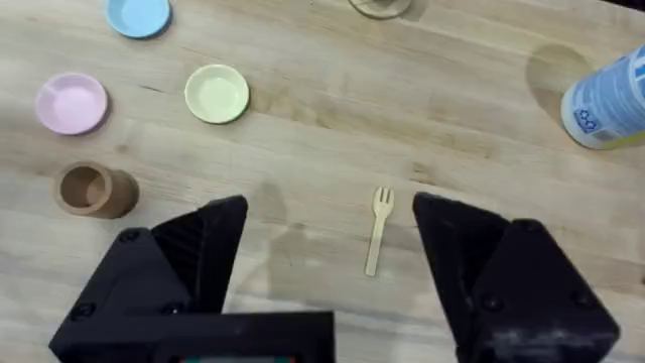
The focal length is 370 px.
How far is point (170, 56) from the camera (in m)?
0.482
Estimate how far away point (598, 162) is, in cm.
53.2
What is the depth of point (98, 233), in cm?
42.9
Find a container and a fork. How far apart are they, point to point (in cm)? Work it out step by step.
Container: pixel (94, 190), depth ≈ 42.1 cm
Fork: pixel (378, 242), depth ≈ 46.5 cm
Gap in the image plane ≈ 33.8 cm
Depth gap = 46.5 - 42.1 = 4.4 cm
Distance = √(gap in the image plane² + depth gap²) = √(33.8² + 4.4²) = 34.1 cm
